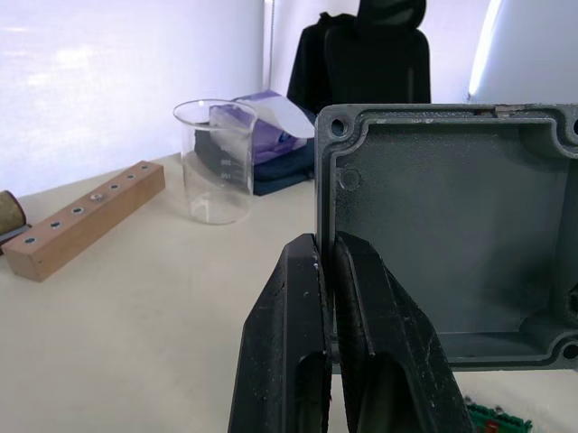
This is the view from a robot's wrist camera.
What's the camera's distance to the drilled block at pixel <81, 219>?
Estimated at 37 centimetres.

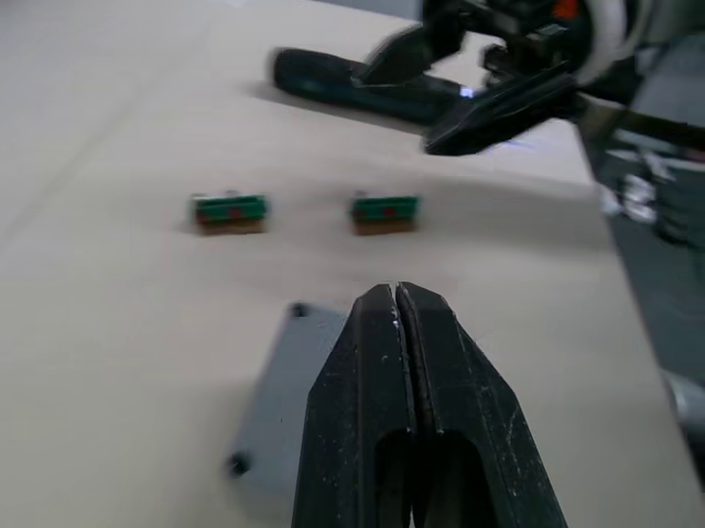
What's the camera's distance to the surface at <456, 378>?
Estimated at 6 centimetres.

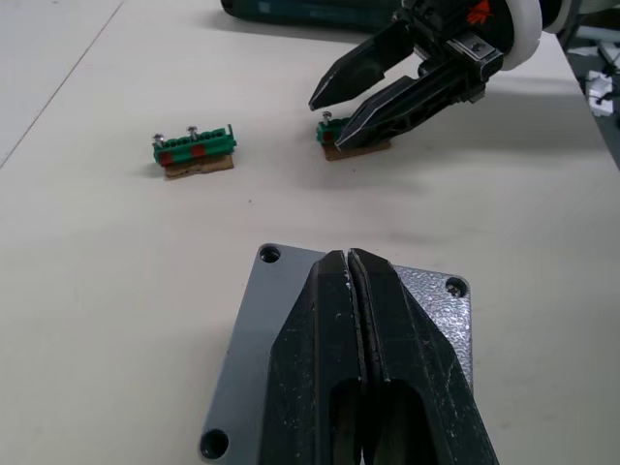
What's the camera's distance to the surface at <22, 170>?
Estimated at 24 centimetres.

